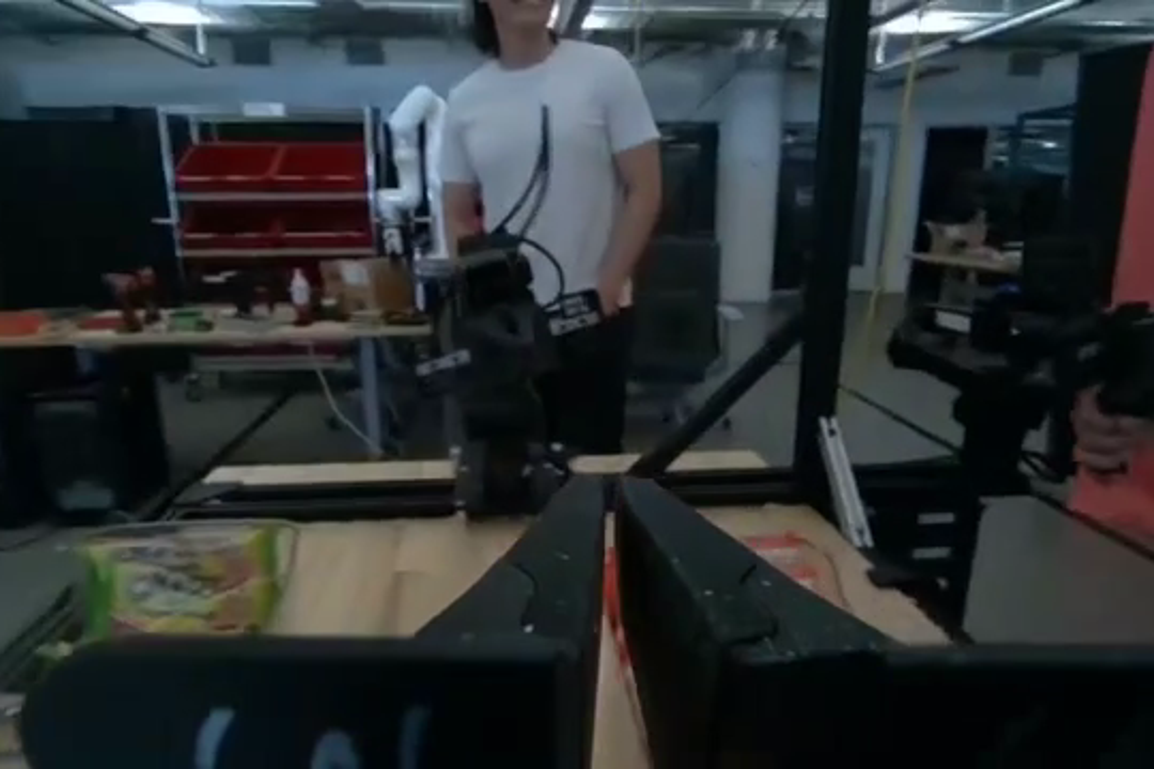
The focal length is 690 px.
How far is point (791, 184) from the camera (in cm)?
482.1
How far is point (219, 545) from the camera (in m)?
0.522
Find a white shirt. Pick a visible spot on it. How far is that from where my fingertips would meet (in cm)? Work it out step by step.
Where the fingertips would meet: at (620, 512), depth ≈ 11.0 cm
White shirt: at (586, 86), depth ≈ 135.0 cm
Forward = object depth - fingertip depth = 135.0 - 11.0 = 124.0 cm
Right of the fingertips ≈ 5.0 cm
Down from the fingertips ≈ -61.6 cm
Total distance = √(forward² + right² + down²) = √(124.0² + 5.0² + (-61.6)²) = 138.5 cm
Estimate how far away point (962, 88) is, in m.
4.650
